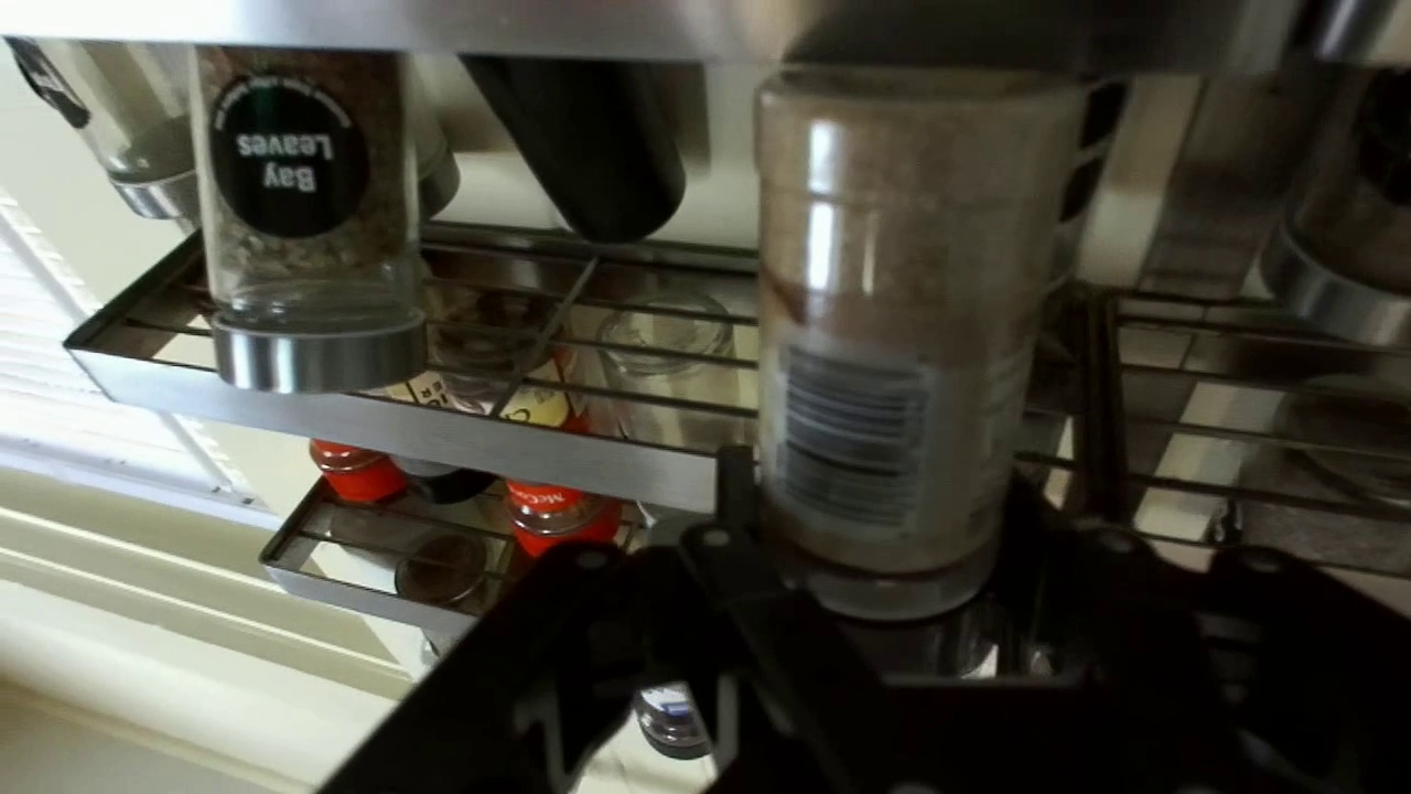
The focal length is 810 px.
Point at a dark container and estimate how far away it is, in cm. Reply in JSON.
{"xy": [605, 154], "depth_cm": 20.0}
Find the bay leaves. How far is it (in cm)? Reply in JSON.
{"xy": [292, 176], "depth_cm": 16.0}
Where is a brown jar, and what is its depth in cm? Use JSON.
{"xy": [900, 277], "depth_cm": 10.8}
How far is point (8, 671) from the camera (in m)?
1.39
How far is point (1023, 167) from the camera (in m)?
0.10
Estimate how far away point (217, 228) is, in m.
0.17
